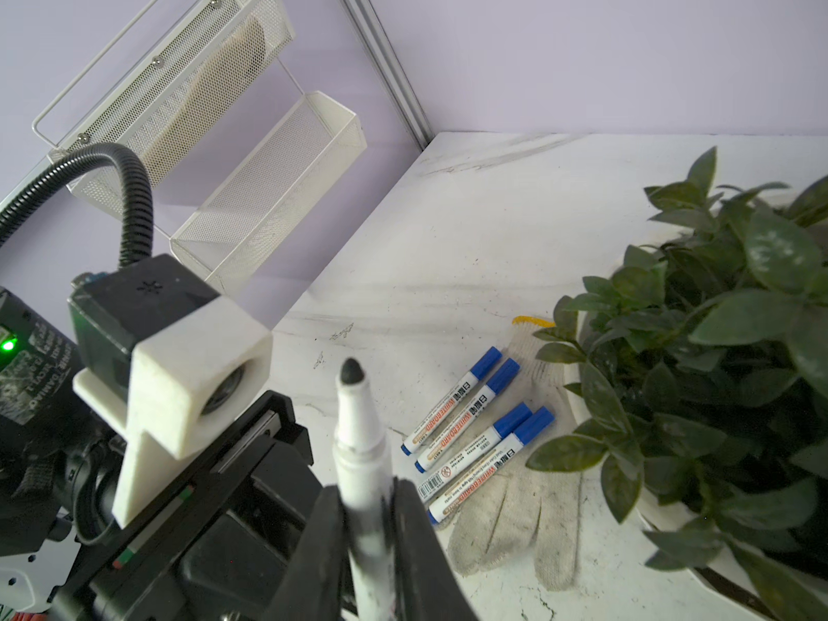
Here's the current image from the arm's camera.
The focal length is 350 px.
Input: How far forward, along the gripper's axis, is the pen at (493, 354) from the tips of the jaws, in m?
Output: 0.230 m
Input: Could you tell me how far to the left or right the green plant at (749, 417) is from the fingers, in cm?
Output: 14.4 cm to the right
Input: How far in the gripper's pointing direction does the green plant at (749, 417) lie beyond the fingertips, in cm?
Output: 3.4 cm
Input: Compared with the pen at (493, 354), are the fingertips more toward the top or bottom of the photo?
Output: bottom
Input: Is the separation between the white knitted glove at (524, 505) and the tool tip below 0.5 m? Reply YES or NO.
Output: YES
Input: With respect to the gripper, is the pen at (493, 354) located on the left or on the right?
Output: right
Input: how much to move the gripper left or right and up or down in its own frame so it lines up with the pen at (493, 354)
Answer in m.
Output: 0.134 m to the right and 0.117 m down
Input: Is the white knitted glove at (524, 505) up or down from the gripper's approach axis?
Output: down
